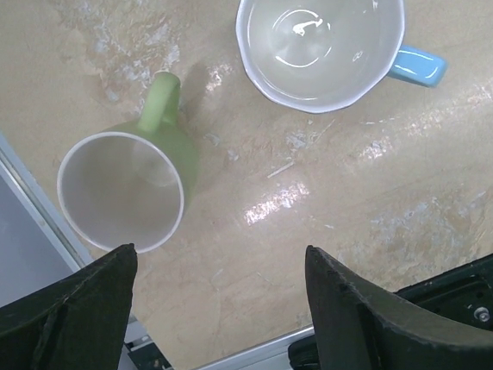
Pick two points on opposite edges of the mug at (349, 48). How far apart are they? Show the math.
Physical size ≈ 9.1 cm
Endpoints: (240, 48), (415, 48)
Size in pixels = 415 - 240 = 175 px
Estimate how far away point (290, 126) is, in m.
0.31
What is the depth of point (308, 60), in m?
0.28
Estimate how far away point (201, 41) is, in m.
0.29
